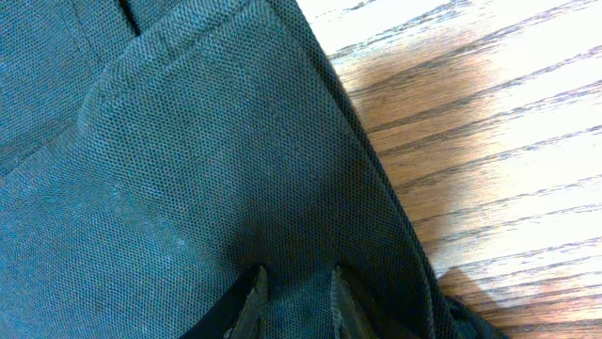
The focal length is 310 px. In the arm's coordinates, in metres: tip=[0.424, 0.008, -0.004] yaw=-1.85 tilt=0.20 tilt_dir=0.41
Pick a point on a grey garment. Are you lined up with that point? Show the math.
Grey garment: at (193, 170)
Going straight down, the gripper lands at: (297, 280)
Error right in the image ≈ -0.031 m
Error up in the image ≈ 0.035 m
Image right, in the arm's axes = (cos(yaw), sin(yaw)) = (cos(-1.85), sin(-1.85)) = (-0.276, -0.961)
Image up, in the arm's axes = (-sin(yaw), cos(yaw)) = (0.961, -0.276)
Move = error right · image right + error up · image up = -0.031 · (-0.276, -0.961) + 0.035 · (0.961, -0.276) = (0.042, 0.020) m
New position = tip + move = (0.424, 0.008) + (0.042, 0.020) = (0.466, 0.028) m
Length of the move = √(0.042² + 0.020²) = 0.047 m
Lined up (within 0.02 m)? 0.047 ≥ 0.02, so no
